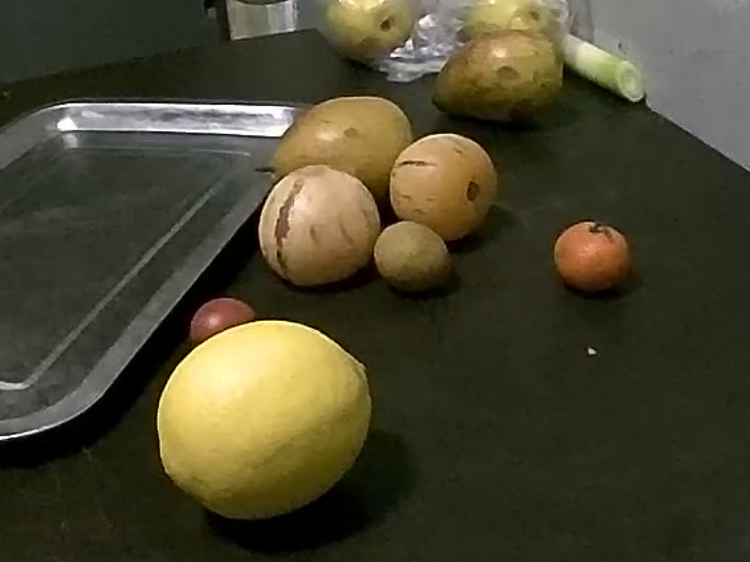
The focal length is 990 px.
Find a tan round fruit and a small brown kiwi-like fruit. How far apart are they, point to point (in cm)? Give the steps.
Tan round fruit: at (443, 184), depth ≈ 40.8 cm
Small brown kiwi-like fruit: at (412, 257), depth ≈ 38.6 cm
Difference in the image plane ≈ 3.6 cm
Depth difference = 40.8 - 38.6 = 2.2 cm
Distance = sqrt(difference in the image plane^2 + depth difference^2) = sqrt(3.6^2 + 2.2^2) = 4.2 cm
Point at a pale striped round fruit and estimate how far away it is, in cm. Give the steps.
Location: (320, 224)
Opposite edges: (320, 166), (320, 289)
Apparent span = 289 - 166 = 123 px
Actual span ≈ 5.0 cm
Depth = focal length * actual span / apparent span = 990 * 5.0 / 123 = 40.2 cm
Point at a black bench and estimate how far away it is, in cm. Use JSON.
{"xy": [628, 513], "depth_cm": 28.8}
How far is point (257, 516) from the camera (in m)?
0.275
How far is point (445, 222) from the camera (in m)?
0.416
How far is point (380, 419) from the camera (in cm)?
33.2
